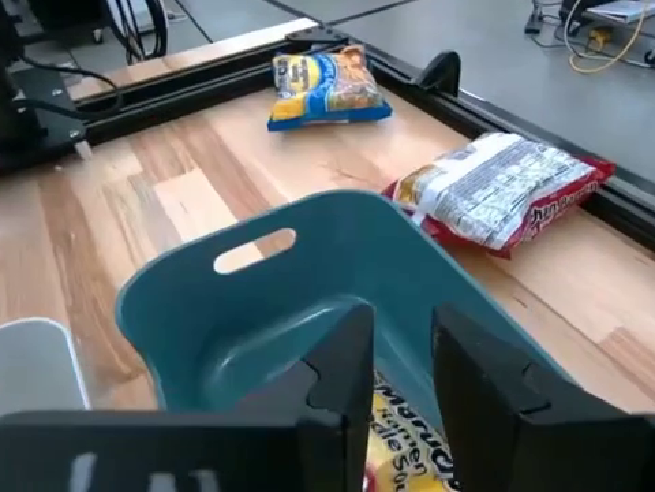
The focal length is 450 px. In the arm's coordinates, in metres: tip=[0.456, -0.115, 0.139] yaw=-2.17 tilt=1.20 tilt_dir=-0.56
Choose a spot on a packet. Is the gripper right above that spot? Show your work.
Packet: pixel (399, 436)
Spot straight below the gripper: below the picture
Gap right in the picture ~ -0.003 m
Gap up in the picture ~ 0.020 m
Picture right, in the arm's axes = (cos(yaw), sin(yaw)) = (cos(-2.17), sin(-2.17)) = (-0.564, -0.826)
Picture up, in the arm's axes = (-sin(yaw), cos(yaw)) = (0.826, -0.564)
Move = gap right * picture right + gap up * picture up = -0.003 * (-0.564, -0.826) + 0.020 * (0.826, -0.564) = (0.018, -0.009) m
Goal = tip + move = (0.456, -0.115) + (0.018, -0.009) = (0.474, -0.124) m
Length of the move = sqrt(0.018**2 + (-0.009)**2) = 0.02012 m
Lined up (within 0.02 m)? 0.02012 >= 0.02, so no
